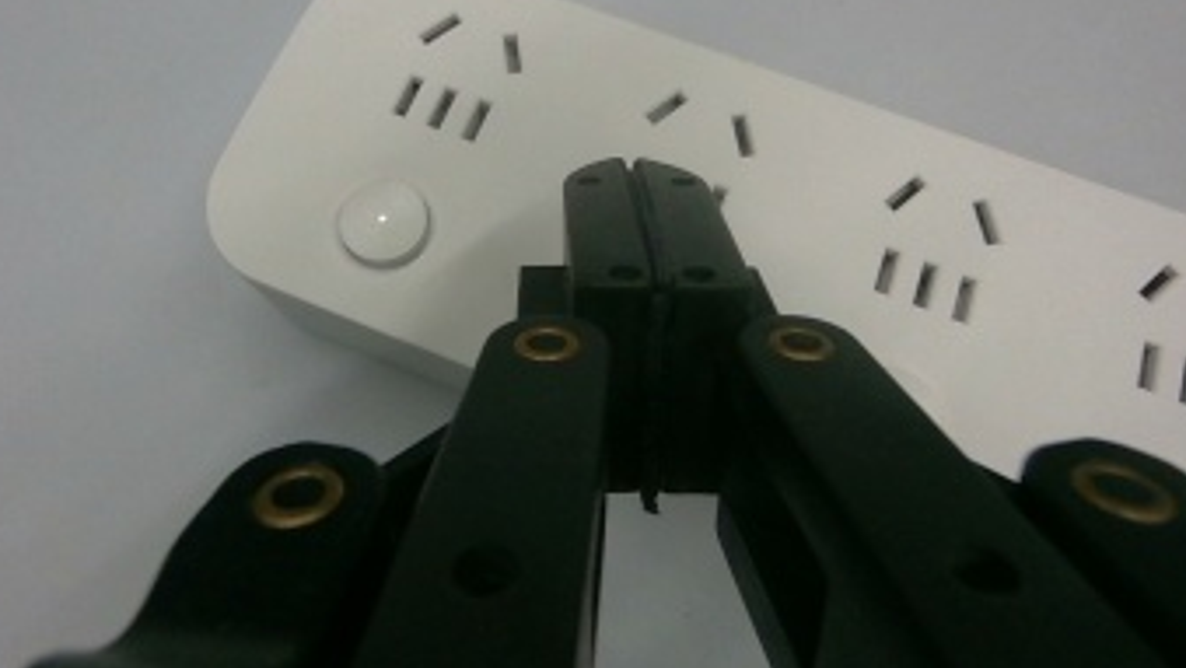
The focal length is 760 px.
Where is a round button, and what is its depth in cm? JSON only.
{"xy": [383, 211], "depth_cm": 12.4}
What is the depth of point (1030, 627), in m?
0.05
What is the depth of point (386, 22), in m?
0.14
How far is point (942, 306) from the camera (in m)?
0.12
